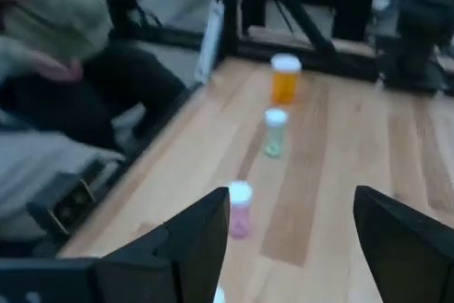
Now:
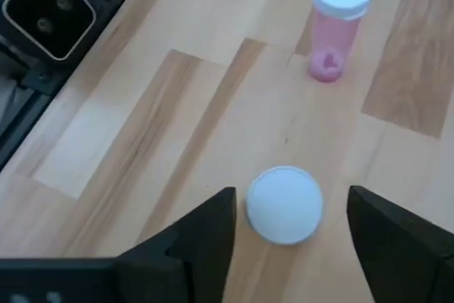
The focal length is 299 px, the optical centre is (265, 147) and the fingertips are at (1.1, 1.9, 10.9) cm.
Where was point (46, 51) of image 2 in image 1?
[62, 228]
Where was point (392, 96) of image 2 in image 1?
[276, 244]
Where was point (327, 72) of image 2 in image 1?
[238, 231]
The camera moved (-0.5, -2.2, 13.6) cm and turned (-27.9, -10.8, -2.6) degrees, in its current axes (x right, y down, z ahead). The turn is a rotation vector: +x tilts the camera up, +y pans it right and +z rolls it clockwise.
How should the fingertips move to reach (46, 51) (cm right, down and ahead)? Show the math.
Match in image 1: (62, 228)
Lens distortion: small
Without the rotation = (62, 228) rotated by (27.9, 10.8, 2.6) degrees = (137, 71)
Parallax in x = 137 - 46 = 91 px
Pixels from centre = 137 - 265 = -128 px
Depth = (focal length * move right - pixels from centre * move ahead) / parallax = (299 * (-0.5) - (-128) * 13.6) / 91 = (-149.5 - (-1740.8)) / 91 = 1591.3 / 91 = 17.5 cm
Right of the camera ≈ -13.0 cm
Down from the camera ≈ -5.7 cm
From the fingertips = (right, down, depth) - fingertips = (-13.0, -5.7, 17.5) - (1.1, 1.9, 10.9) = (-14.1, -7.6, 6.6) cm
Would closing now pinch that exact spot? no
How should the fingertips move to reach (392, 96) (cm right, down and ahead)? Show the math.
Match in image 1: (276, 244)
Lens distortion: small
Without the rotation = (276, 244) rotated by (27.9, 10.8, 2.6) degrees = (332, 97)
Parallax in x = 332 - 392 = -60 px
Pixels from centre = 332 - 265 = 67 px
Depth = (focal length * move right - pixels from centre * move ahead) / parallax = (299 * (-0.5) - 67 * 13.6) / (-60) = (-149.5 - 911.2) / (-60) = -1060.7 / (-60) = 17.7 cm
Right of the camera = (x - centre x) * depth / focal length = (392 - 265) * 17.7 / 299 = 7.5 cm
Down from the camera = (y - centre y) * depth / focal length = (96 - 147) * 17.7 / 299 = -3.0 cm
From the fingertips = (right, down, depth) - fingertips = (7.5, -3.0, 17.7) - (1.1, 1.9, 10.9) = (6.4, -4.9, 6.8) cm
Would closing now pinch that exact spot? no
